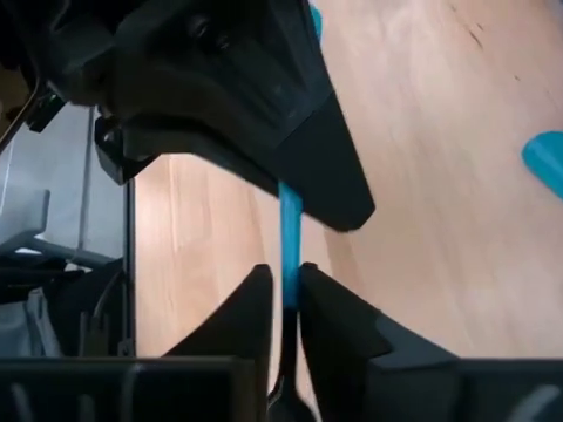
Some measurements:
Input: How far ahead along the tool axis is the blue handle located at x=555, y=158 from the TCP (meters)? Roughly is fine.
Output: About 0.06 meters along the axis.
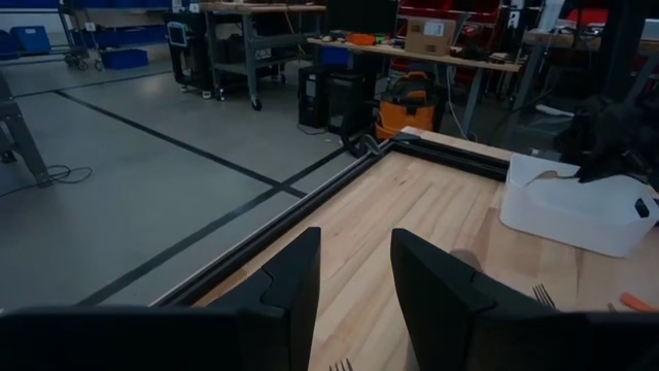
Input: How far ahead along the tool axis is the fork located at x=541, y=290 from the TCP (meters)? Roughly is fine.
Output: About 0.27 meters along the axis.
